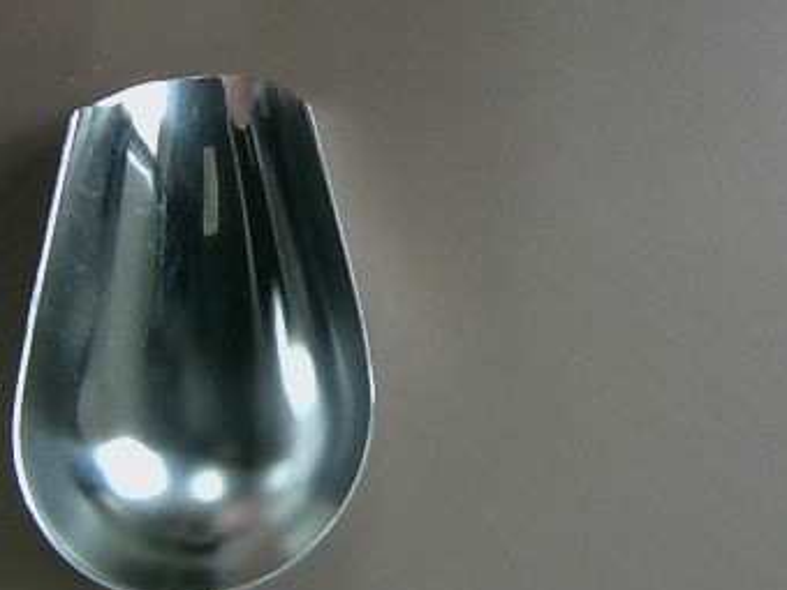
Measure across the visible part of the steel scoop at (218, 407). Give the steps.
Real size: about 9.7 cm
Edge pixels: (20, 373), (371, 434)
Apparent size = sqrt((371 - 20)^2 + (434 - 373)^2) = 356 px
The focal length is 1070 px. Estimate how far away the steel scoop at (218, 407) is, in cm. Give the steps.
Depth = focal length * real size / apparent size = 1070 * 9.7 / 356 = 29.2 cm
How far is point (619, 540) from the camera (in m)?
0.326
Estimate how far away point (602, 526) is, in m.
0.326
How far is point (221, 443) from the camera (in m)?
0.296
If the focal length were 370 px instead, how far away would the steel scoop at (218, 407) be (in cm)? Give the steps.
Depth = focal length * real size / apparent size = 370 * 9.7 / 356 = 10.1 cm
